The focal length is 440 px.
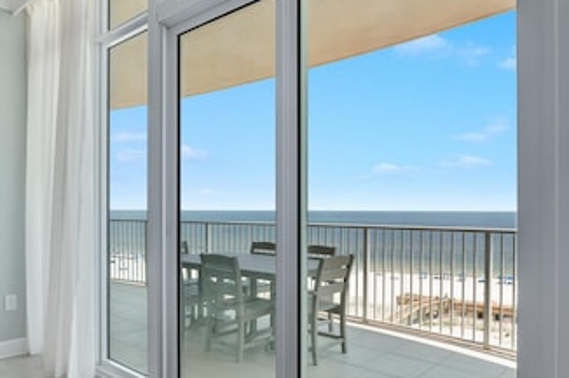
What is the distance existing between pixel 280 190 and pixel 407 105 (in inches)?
26.4

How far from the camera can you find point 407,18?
1828 millimetres

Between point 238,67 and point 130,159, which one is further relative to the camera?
point 130,159

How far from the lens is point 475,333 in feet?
5.68

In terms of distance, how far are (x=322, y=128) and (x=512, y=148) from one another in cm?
82

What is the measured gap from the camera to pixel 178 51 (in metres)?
2.71

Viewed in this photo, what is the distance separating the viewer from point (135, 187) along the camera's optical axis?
3.01 m

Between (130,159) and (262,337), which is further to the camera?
(130,159)

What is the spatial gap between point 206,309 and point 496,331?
1.67m

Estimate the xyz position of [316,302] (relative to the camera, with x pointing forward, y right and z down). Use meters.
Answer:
(2.04, 0.16, 0.54)

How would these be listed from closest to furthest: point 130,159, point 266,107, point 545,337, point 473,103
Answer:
point 545,337 → point 473,103 → point 266,107 → point 130,159

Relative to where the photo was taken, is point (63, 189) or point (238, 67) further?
point (63, 189)

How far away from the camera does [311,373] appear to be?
199cm

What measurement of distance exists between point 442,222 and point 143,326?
86.3 inches

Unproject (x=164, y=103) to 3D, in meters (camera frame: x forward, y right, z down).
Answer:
(2.72, -0.72, -0.51)

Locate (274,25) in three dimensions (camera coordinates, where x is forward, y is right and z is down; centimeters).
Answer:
(215, -4, -78)

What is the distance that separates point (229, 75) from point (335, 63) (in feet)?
2.42

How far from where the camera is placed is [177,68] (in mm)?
2702

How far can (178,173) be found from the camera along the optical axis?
271cm

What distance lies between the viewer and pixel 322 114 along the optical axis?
78.0 inches

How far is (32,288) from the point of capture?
138 inches

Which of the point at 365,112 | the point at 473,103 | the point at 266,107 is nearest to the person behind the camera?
the point at 473,103

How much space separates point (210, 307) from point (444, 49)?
1900mm
